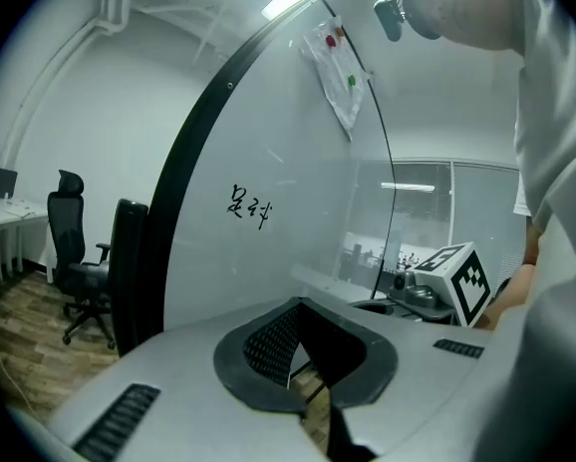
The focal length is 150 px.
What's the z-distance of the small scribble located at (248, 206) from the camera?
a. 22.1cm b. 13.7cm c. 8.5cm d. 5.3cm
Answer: b
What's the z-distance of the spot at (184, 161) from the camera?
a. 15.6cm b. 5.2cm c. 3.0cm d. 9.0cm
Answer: d
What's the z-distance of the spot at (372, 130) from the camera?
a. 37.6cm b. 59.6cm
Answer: a
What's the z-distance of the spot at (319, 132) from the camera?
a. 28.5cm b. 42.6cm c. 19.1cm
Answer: c
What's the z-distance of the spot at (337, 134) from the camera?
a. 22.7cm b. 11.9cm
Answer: a
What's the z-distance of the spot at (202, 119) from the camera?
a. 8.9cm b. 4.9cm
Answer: a
